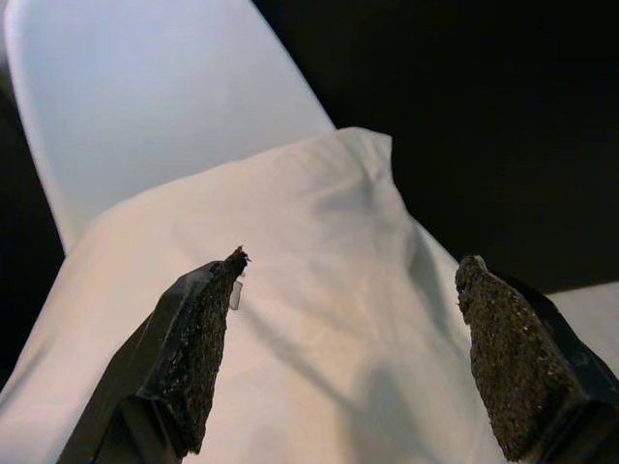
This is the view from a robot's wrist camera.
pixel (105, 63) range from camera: 485 mm
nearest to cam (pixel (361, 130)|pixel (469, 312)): Pixel (469, 312)
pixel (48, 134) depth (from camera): 482 mm
